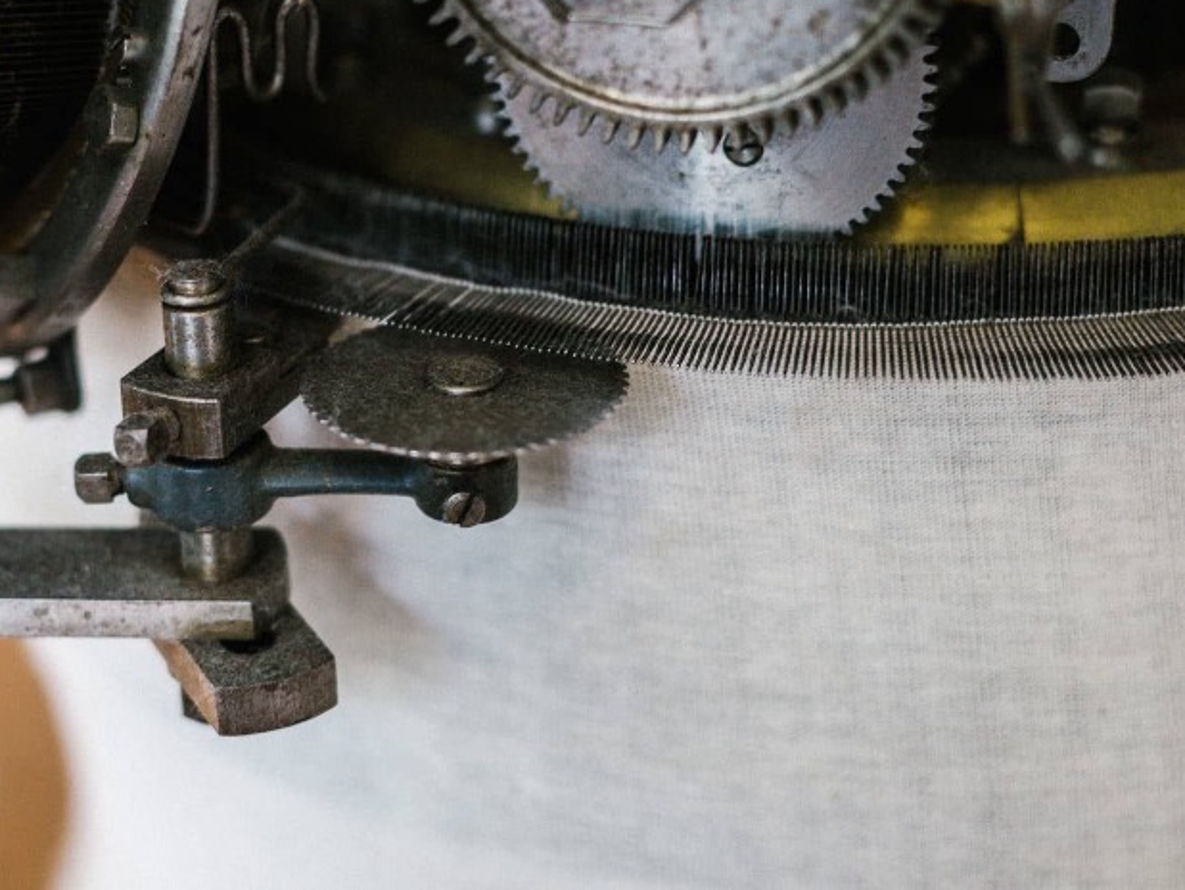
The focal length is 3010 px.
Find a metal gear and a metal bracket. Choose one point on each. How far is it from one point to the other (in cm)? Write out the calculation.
Metal gear: at (739, 169), depth ≈ 49.5 cm
Metal bracket: at (300, 478), depth ≈ 48.7 cm
Difference across the image ≈ 8.8 cm
Depth difference = 49.5 − 48.7 = 0.8 cm
Distance = √(difference across the image² + depth difference²) = √(8.8² + 0.8²) = 8.8 cm
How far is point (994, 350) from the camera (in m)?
0.480
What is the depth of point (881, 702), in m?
0.498
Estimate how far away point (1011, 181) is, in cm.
50.6
